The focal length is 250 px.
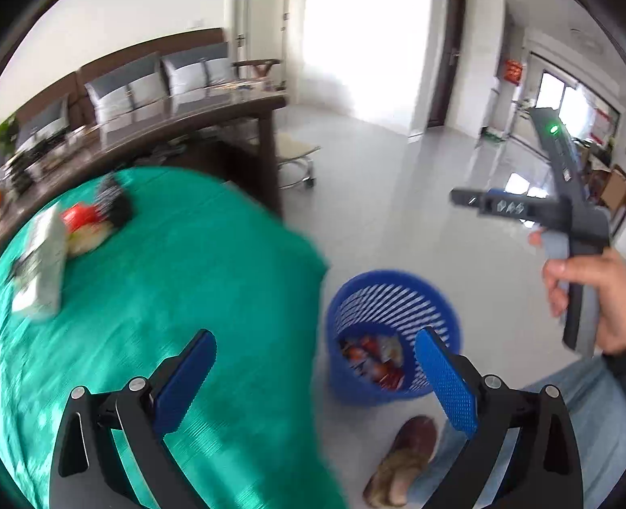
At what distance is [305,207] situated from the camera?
3.349ft

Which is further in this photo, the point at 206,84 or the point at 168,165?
the point at 206,84

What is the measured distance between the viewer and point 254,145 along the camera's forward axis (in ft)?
2.533

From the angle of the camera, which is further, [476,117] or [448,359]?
[476,117]

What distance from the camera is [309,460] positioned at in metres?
0.096

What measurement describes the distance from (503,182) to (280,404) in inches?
90.68

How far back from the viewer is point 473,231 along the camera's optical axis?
1023 mm

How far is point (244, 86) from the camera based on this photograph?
4.432 feet

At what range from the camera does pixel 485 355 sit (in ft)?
1.921

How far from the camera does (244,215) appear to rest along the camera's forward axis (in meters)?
0.223

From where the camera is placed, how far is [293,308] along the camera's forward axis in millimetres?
170

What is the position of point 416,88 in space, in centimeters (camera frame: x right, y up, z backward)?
(85.9, 141.0, -160.6)

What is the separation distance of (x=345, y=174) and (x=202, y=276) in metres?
1.197

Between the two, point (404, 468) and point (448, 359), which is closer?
point (448, 359)

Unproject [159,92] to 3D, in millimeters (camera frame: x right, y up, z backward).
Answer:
(-1138, 1211, -1273)

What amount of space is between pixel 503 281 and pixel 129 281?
1150 millimetres

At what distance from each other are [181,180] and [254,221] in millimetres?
144
